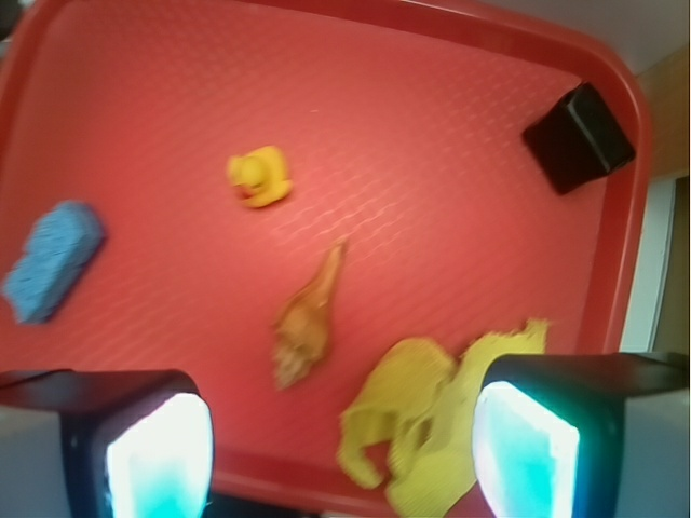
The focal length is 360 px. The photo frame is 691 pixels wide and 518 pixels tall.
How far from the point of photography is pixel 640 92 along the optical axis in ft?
0.654

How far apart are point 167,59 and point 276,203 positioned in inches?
4.54

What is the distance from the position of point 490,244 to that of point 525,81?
107mm

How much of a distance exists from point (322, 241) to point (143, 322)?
11.8 cm

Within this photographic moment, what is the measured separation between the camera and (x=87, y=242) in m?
0.201

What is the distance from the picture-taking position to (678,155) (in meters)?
0.177

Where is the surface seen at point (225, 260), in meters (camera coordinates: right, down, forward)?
(-0.061, -0.002, 0.211)

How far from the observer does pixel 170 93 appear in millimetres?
213

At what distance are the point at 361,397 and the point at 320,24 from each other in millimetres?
223

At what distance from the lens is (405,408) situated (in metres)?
0.174

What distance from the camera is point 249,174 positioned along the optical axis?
187 mm

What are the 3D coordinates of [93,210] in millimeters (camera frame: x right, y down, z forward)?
(-144, -33, 211)

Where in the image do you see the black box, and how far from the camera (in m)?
(578, 139), 0.174 m

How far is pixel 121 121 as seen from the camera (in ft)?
0.698

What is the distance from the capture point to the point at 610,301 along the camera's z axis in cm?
20.0
